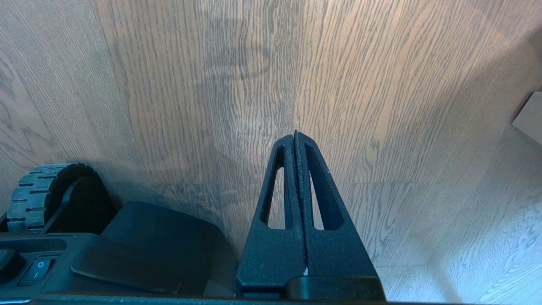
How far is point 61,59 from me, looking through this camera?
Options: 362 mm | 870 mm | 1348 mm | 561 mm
362 mm
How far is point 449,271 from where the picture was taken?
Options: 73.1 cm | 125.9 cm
73.1 cm
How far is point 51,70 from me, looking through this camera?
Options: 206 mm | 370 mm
370 mm
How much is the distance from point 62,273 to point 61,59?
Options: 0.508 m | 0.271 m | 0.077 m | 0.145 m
0.271 m
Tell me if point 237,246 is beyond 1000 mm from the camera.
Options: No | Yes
No
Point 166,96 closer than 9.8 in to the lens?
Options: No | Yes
No
